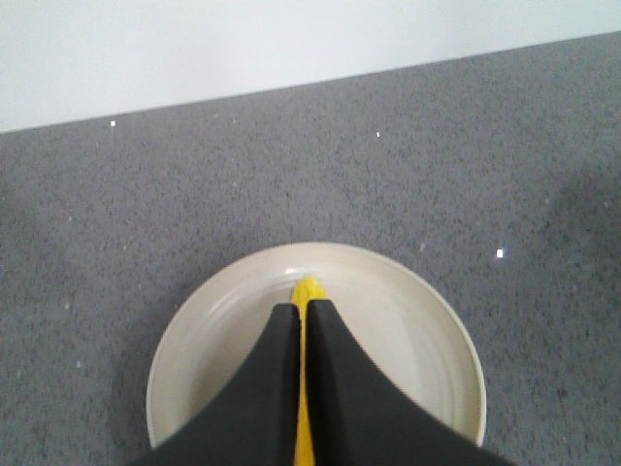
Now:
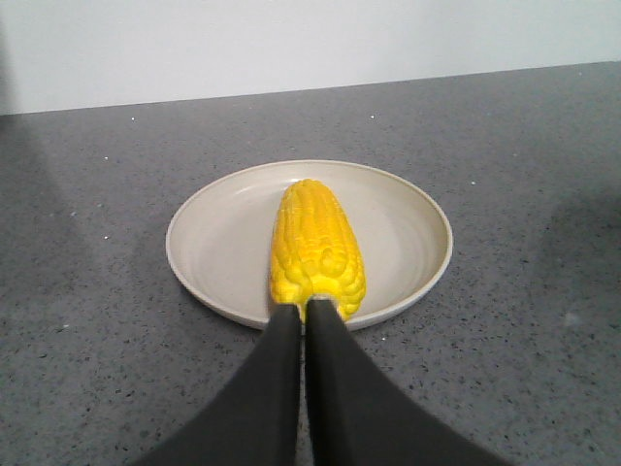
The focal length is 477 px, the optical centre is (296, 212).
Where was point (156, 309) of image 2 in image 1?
out of view
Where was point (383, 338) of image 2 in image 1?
out of view
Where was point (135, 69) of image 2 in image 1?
[94, 78]
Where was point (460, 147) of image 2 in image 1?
[481, 188]
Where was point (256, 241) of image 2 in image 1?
hidden
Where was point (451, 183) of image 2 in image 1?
[473, 254]
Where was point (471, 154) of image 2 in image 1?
[494, 202]
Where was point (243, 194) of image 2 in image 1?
[233, 297]
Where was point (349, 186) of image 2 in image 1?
[356, 276]
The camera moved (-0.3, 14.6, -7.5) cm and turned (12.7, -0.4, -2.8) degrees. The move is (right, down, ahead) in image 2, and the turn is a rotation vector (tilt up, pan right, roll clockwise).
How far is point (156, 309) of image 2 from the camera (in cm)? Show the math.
Same point in image 1: out of view, so can't triangulate
Depth: about 30.6 cm
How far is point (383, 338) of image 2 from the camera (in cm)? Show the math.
Same point in image 1: out of view, so can't triangulate
Depth: about 27.9 cm
